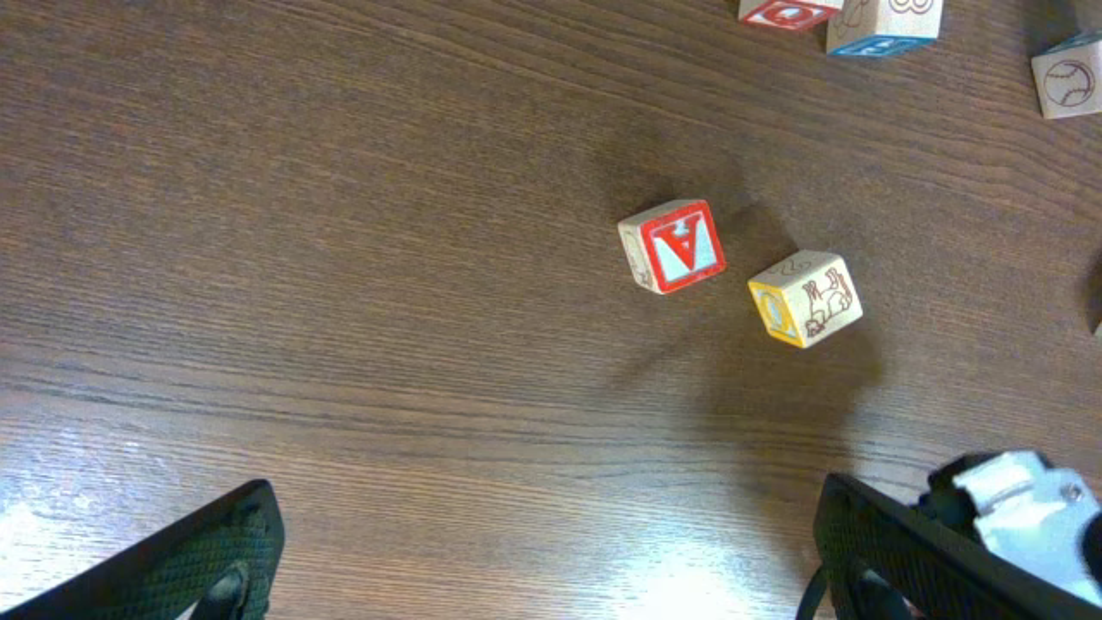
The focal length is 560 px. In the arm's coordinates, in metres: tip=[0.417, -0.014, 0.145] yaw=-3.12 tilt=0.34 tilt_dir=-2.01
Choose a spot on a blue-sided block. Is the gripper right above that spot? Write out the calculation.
Blue-sided block: pixel (882, 45)
Spot straight below the gripper: (496, 334)
Offset right in the picture ≈ 0.162 m
Offset up in the picture ≈ 0.125 m
Picture right, in the arm's axes = (cos(yaw), sin(yaw)) = (cos(-3.12), sin(-3.12)) = (-1.000, -0.022)
Picture up, in the arm's axes = (-sin(yaw), cos(yaw)) = (0.022, -1.000)
Move = offset right × picture right + offset up × picture up = 0.162 × (-1.000, -0.022) + 0.125 × (0.022, -1.000) = (-0.159, -0.129) m
Goal = tip + move = (0.417, -0.014) + (-0.159, -0.129) = (0.258, -0.143) m
Length of the move = √((-0.159)² + (-0.129)²) = 0.205 m
Lined up (within 0.02 m)? 0.205 ≥ 0.02, so no
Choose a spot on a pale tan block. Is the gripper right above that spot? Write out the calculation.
Pale tan block: pixel (804, 291)
Spot straight below the gripper: (496, 334)
Offset right in the picture ≈ 0.126 m
Offset up in the picture ≈ 0.021 m
Picture right, in the arm's axes = (cos(yaw), sin(yaw)) = (cos(-3.12), sin(-3.12)) = (-1.000, -0.022)
Picture up, in the arm's axes = (-sin(yaw), cos(yaw)) = (0.022, -1.000)
Move = offset right × picture right + offset up × picture up = 0.126 × (-1.000, -0.022) + 0.021 × (0.022, -1.000) = (-0.126, -0.024) m
Goal = tip + move = (0.417, -0.014) + (-0.126, -0.024) = (0.291, -0.038) m
Length of the move = √((-0.126)² + (-0.024)²) = 0.128 m
Lined up (within 0.02 m)? 0.128 ≥ 0.02, so no
